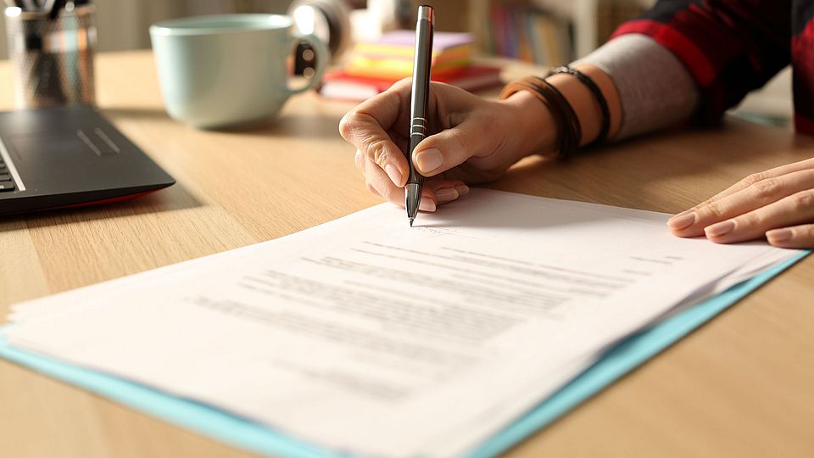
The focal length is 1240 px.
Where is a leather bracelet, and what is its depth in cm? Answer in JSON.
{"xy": [556, 109], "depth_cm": 84.0}
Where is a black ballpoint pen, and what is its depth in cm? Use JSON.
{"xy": [418, 105], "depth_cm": 73.4}
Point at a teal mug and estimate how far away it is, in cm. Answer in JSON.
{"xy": [230, 67], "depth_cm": 93.3}
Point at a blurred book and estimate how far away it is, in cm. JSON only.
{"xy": [379, 86], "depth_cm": 104.4}
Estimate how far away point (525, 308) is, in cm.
60.0
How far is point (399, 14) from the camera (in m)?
1.25
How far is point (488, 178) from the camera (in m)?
0.79
